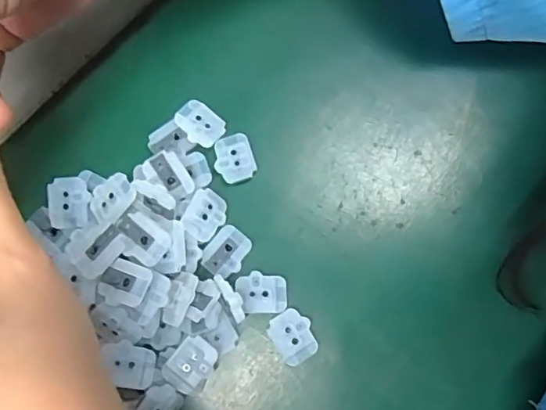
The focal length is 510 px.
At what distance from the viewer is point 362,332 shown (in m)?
0.219

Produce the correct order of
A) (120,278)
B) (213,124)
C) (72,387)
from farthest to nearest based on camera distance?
(213,124) > (120,278) > (72,387)

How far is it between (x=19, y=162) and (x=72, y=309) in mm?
105

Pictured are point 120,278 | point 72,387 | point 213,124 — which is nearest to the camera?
point 72,387

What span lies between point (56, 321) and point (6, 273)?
0.80 inches

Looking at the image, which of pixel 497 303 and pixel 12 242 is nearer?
pixel 12 242

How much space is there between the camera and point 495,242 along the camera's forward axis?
22.3 centimetres

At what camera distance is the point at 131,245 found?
202 mm

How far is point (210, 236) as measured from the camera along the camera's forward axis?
0.712 feet

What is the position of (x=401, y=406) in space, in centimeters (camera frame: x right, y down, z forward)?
(5.3, 8.3, 20.9)

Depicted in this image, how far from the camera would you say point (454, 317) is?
0.217 metres

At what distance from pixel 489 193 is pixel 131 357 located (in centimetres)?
17.0

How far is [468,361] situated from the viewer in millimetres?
211

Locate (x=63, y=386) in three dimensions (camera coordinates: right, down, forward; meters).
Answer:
(-0.059, 0.052, 0.144)

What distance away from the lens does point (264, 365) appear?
0.694 feet

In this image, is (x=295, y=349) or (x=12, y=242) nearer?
(x=12, y=242)

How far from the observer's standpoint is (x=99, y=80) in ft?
0.791

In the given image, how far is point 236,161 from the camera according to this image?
8.81 inches

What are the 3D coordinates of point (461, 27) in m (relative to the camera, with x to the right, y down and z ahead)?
(0.080, -0.075, 0.216)

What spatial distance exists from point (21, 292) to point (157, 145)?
97 mm

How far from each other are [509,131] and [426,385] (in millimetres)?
120

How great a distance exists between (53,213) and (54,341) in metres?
0.083

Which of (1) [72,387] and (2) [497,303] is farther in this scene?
(2) [497,303]
